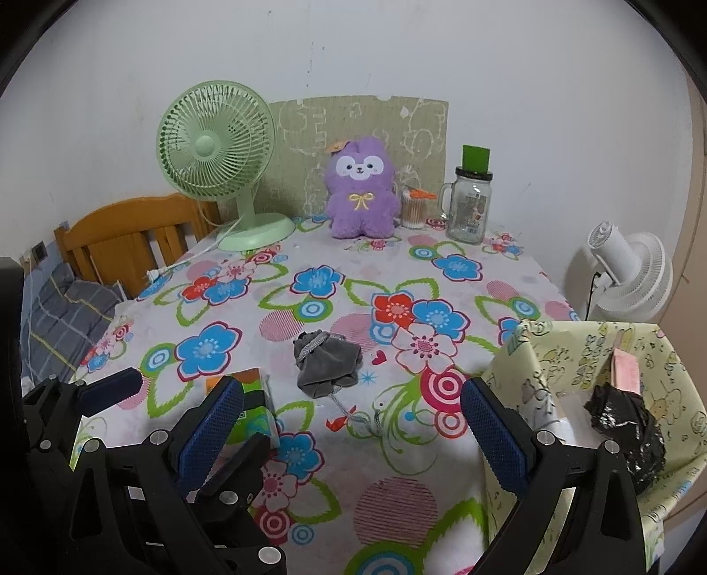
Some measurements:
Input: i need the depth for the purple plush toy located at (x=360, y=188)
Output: 464 millimetres
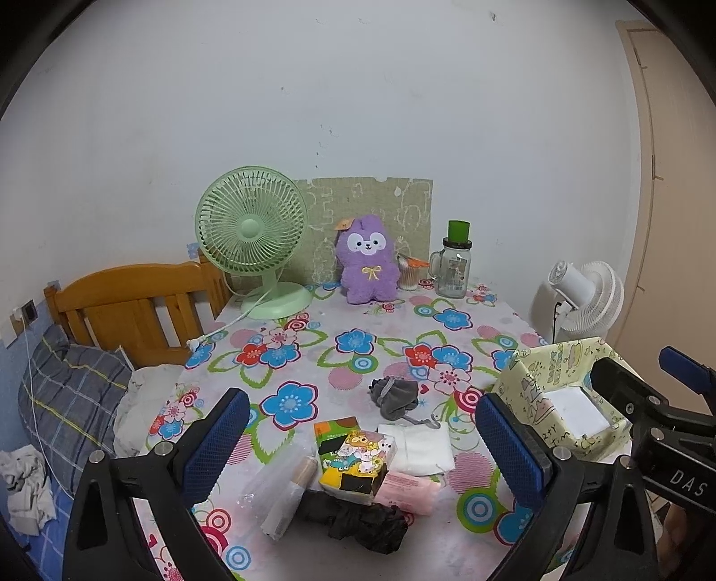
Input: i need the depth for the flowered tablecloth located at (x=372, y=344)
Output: 490 millimetres
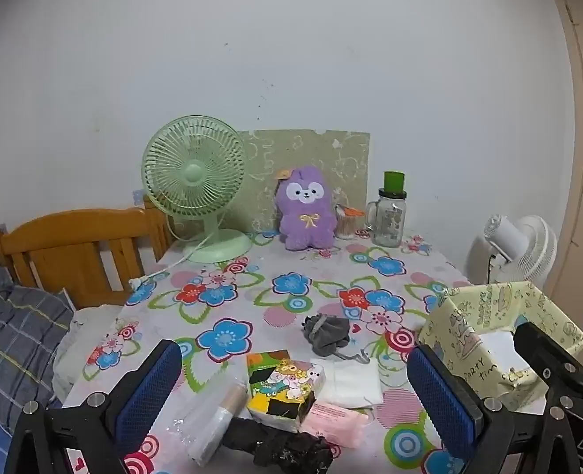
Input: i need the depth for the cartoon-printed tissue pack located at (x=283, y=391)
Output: 226 millimetres
